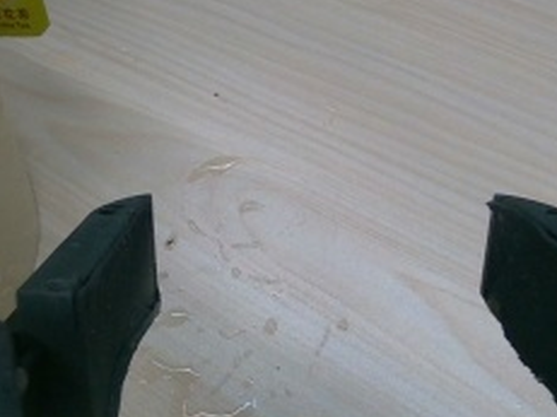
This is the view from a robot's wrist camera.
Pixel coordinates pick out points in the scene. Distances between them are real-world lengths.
The distance separating the point at (387,319) and the point at (536,104) is roughly 15 centimetres.
Of the point at (536,104) and the point at (213,215), nearest the camera position is the point at (213,215).
Measured from the camera, the point at (266,254) is 19 centimetres away.
The point at (254,355) sits 17 centimetres from the camera.
The depth at the point at (495,244) is 10 centimetres.
From the viewpoint of this photo, the point at (268,6) is 29 centimetres away.
A string stretched from the point at (266,254) to the point at (213,215) would measure 3 centimetres.
